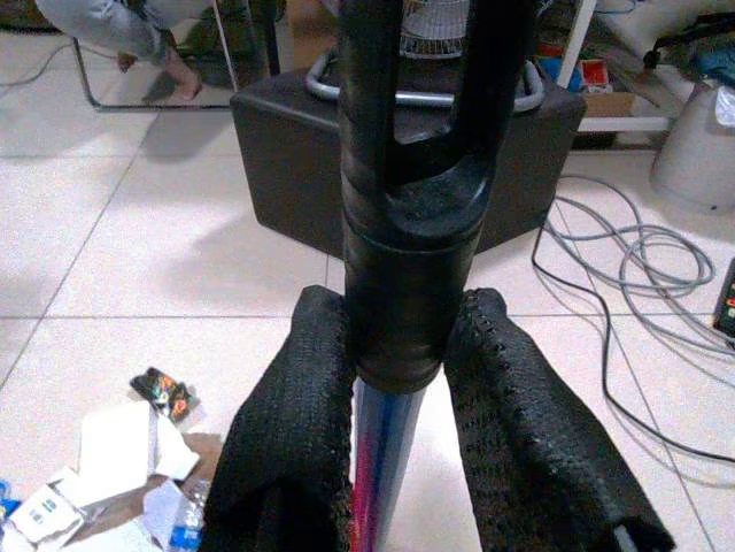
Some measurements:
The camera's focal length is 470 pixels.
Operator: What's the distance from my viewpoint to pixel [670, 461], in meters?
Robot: Approximately 0.695 meters.
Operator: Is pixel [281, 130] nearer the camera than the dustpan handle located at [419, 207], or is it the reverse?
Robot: Looks like the dustpan handle located at [419, 207].
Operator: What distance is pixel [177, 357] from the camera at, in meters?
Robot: Around 0.808 meters.
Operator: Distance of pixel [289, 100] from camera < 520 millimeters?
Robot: no
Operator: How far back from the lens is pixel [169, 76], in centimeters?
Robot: Approximately 151.3 centimeters.
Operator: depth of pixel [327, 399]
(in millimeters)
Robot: It's 65 millimeters away.
